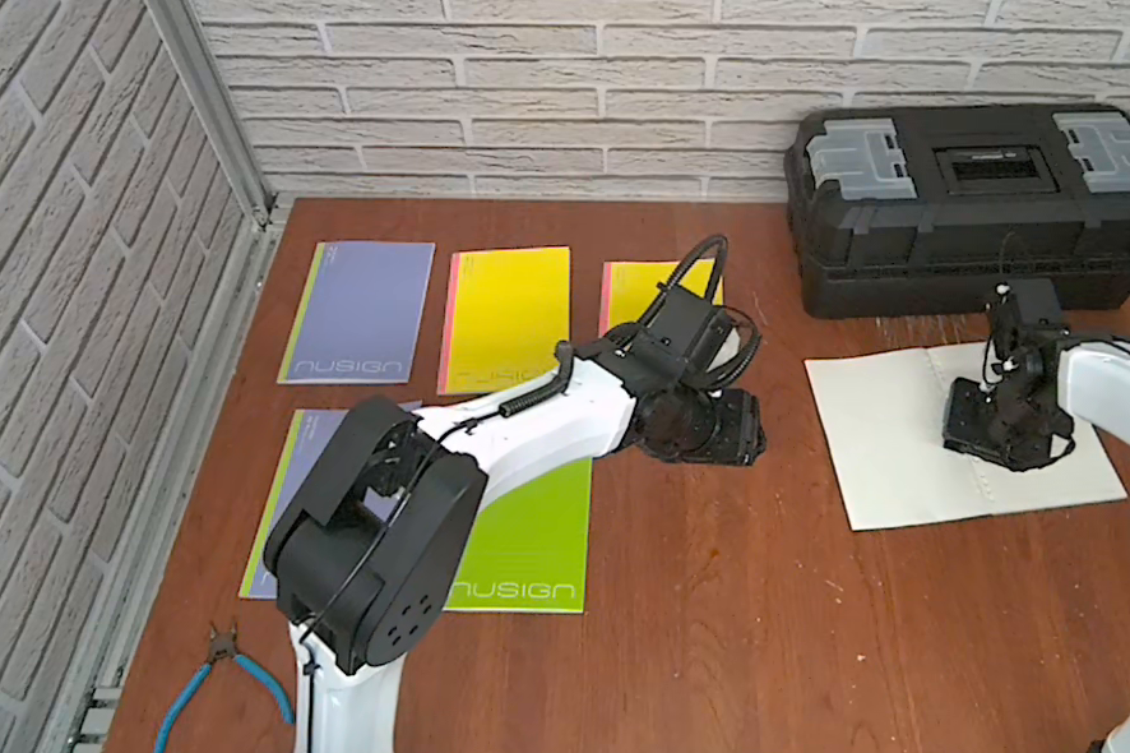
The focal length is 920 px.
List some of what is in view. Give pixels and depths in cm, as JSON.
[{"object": "black plastic toolbox", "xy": [920, 208], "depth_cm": 99.0}]
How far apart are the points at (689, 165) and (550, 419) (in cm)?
68.5
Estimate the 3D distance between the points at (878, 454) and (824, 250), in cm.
22.6
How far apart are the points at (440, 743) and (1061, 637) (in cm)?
58.5
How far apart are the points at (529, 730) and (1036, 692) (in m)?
0.46
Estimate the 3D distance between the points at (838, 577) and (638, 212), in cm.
54.2
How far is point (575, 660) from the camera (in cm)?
86.6
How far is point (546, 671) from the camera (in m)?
0.85
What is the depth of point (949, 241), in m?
1.00
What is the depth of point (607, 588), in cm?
90.3
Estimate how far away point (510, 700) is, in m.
0.84
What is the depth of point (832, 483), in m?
0.98
